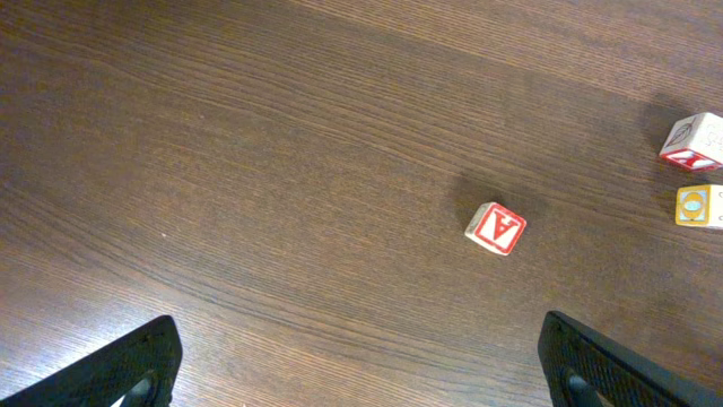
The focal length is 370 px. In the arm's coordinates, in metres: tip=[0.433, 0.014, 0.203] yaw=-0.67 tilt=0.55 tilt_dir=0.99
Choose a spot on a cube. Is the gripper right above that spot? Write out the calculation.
Cube: pixel (495, 227)
Going straight down, the gripper lands at: (374, 268)
Gap right in the image ~ 0.090 m
Gap up in the image ~ 0.033 m
Image right, in the arm's axes = (cos(yaw), sin(yaw)) = (cos(-0.67), sin(-0.67)) = (0.784, -0.621)
Image up, in the arm's axes = (-sin(yaw), cos(yaw)) = (0.621, 0.784)
Move = gap right * image right + gap up * image up = 0.090 * (0.784, -0.621) + 0.033 * (0.621, 0.784) = (0.091, -0.030) m
Target = tip + move = (0.433, 0.014) + (0.091, -0.030) = (0.524, -0.016) m
Length of the move = sqrt(0.091**2 + (-0.030)**2) = 0.096 m
Lined up (within 0.02 m)? 0.096 >= 0.02, so no
